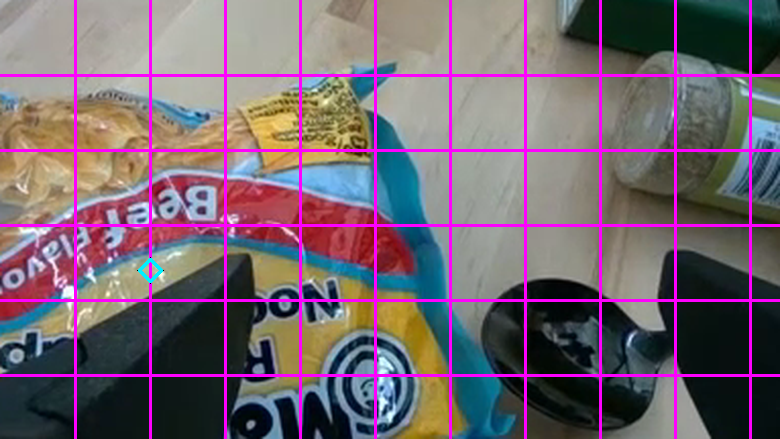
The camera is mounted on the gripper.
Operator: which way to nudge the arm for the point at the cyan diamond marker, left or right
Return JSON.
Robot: {"result": "left"}
